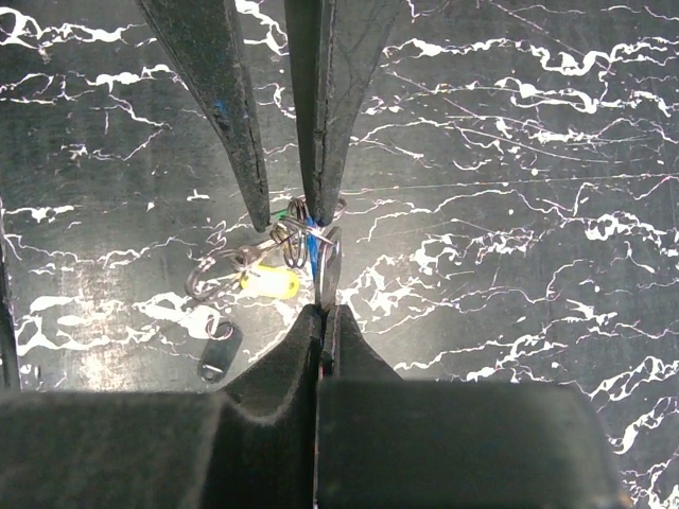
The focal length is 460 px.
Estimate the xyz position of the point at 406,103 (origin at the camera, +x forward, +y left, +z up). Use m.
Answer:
(0.407, -0.060, 0.134)

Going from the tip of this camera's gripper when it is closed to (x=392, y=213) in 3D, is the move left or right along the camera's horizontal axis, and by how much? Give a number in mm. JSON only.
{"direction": "right", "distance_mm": 50}

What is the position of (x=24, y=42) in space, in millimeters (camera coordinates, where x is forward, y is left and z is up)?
(331, 224, 150)

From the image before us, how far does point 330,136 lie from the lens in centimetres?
11.7

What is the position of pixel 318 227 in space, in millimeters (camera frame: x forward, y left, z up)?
(144, 6, 8)

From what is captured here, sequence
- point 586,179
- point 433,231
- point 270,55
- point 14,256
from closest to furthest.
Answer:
point 14,256, point 270,55, point 433,231, point 586,179

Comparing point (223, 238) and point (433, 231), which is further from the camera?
point (433, 231)

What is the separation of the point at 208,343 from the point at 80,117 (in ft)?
0.625

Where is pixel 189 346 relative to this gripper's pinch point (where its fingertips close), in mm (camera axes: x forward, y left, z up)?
(202, 110, -51)

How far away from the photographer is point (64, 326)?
0.330m

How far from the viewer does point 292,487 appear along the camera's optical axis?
0.061 metres

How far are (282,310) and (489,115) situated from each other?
0.263 m

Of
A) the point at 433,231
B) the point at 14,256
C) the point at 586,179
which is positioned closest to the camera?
the point at 14,256

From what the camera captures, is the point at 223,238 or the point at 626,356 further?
the point at 626,356

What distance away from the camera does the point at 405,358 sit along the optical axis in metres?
0.397

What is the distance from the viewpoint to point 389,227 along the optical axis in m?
0.398

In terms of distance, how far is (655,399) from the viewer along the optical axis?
470 mm

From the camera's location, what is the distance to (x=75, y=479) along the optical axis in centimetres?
3.0

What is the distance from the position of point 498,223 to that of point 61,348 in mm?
372

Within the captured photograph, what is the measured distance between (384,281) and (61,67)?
0.294 metres

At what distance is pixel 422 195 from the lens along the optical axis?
40.8 cm

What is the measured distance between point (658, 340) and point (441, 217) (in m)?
0.282

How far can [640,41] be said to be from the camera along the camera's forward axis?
484mm

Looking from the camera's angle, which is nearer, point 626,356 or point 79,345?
point 79,345

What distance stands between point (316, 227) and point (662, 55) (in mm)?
543

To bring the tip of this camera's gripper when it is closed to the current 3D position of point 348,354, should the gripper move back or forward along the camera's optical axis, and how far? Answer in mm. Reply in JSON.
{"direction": "back", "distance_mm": 53}

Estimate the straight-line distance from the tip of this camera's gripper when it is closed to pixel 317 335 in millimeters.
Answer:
37
